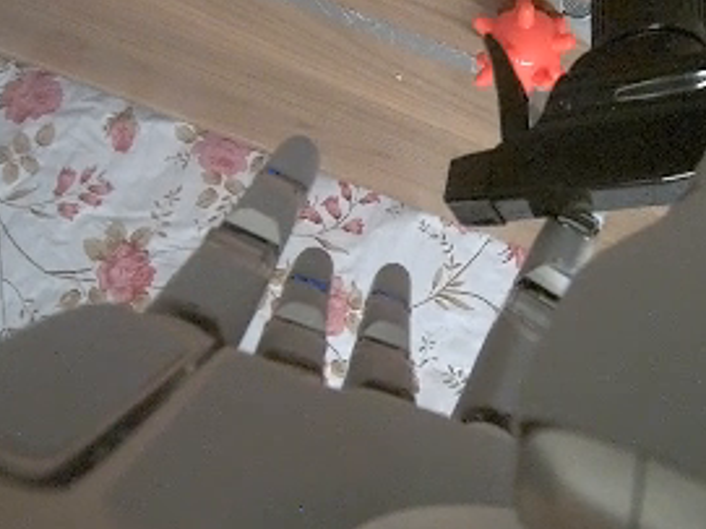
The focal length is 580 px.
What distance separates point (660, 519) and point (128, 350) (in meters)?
0.06

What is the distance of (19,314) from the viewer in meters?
0.64

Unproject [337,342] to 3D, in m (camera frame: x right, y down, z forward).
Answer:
(-0.013, 0.079, 0.648)

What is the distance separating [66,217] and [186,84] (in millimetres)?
187

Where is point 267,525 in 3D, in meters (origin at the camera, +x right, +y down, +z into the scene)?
(-0.008, 0.023, 0.058)

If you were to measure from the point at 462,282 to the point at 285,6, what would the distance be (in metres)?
0.35

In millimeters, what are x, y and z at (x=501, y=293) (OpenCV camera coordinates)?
(180, 32, 675)

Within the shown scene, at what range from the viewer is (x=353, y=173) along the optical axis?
65.7 centimetres

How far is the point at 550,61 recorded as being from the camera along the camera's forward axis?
34.8cm

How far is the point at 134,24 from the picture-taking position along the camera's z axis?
21.49 inches

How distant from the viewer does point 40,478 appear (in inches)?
2.24

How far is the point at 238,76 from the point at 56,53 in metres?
0.21

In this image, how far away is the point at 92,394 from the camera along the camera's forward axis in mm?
67

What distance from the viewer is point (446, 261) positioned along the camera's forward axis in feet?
2.22

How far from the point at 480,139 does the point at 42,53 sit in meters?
0.46

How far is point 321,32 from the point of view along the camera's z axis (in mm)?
464

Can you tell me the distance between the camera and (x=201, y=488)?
6.0cm

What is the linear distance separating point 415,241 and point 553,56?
34.9cm
